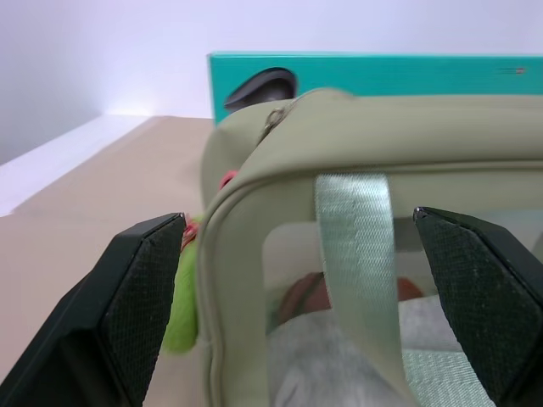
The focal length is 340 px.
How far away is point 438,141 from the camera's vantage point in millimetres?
111

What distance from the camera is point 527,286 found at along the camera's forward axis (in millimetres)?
61

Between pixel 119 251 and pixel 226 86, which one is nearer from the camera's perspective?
pixel 119 251

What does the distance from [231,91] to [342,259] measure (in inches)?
10.10

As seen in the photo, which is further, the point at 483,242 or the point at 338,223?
the point at 338,223

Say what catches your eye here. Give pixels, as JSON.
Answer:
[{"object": "green plush keychain", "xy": [180, 292]}]

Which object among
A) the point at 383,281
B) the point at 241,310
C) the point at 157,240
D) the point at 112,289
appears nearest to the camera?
the point at 112,289

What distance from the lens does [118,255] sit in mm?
71

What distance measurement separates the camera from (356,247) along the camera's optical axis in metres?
0.11

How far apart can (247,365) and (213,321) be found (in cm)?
2.8

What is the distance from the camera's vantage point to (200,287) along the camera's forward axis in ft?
0.41

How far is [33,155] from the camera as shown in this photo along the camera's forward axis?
47.4 centimetres

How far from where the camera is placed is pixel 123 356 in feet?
0.21

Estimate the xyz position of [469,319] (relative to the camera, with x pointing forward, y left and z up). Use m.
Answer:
(0.077, -0.046, -0.027)

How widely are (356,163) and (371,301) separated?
46 millimetres

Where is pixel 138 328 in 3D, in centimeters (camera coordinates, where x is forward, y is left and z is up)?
(6.9, 2.8, -2.6)

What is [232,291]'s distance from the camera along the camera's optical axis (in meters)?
0.13
